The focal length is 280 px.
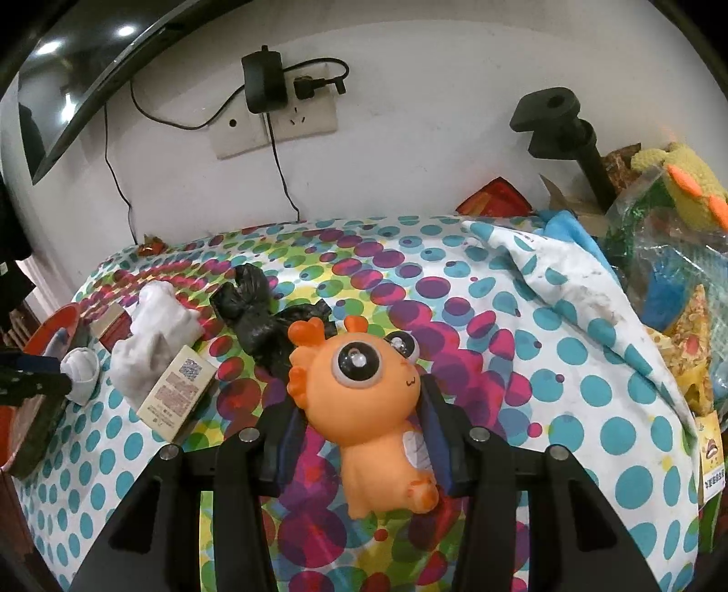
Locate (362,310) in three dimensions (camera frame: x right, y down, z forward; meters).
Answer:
(0.000, 0.001, 0.213)

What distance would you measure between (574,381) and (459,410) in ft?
0.354

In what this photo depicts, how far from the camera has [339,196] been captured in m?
0.328

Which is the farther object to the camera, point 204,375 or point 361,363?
point 204,375

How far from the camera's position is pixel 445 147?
0.265m

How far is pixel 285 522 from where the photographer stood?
107 mm

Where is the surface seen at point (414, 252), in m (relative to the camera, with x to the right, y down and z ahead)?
(0.049, -0.055, 0.263)

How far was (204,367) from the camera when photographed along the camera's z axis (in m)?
0.160

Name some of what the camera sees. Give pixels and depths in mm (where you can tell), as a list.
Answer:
- polka-dot cloth (569, 392): 130 mm
- black charger (264, 82): 195 mm
- white wall (410, 173): 294 mm
- dark curved screen (91, 59)
- black stand (564, 123): 153 mm
- wall socket plate (278, 128): 268 mm

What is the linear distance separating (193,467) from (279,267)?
0.783 ft

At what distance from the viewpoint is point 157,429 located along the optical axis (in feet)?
0.406

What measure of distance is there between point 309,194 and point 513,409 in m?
0.321

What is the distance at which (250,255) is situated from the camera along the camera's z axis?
1.029 feet

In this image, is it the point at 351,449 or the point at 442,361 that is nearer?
the point at 351,449

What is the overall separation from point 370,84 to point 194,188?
289 mm

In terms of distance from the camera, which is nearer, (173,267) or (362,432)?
(362,432)

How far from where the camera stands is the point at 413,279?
233mm

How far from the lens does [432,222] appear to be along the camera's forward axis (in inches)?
11.97
